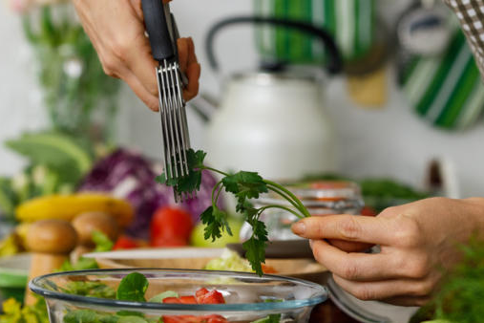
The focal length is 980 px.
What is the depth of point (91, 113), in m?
1.514
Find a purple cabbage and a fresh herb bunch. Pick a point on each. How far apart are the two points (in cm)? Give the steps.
Purple cabbage: pixel (141, 188), depth ≈ 132.3 cm
Fresh herb bunch: pixel (243, 206), depth ≈ 68.7 cm
Difference in the image plane ≈ 16.2 cm
Depth difference = 132.3 - 68.7 = 63.6 cm
Distance = √(difference in the image plane² + depth difference²) = √(16.2² + 63.6²) = 65.6 cm
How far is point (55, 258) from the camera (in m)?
0.839
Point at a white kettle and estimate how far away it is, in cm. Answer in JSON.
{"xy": [271, 116], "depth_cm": 133.2}
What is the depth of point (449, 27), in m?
1.586
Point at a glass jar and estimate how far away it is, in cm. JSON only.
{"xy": [312, 202], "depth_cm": 82.7}
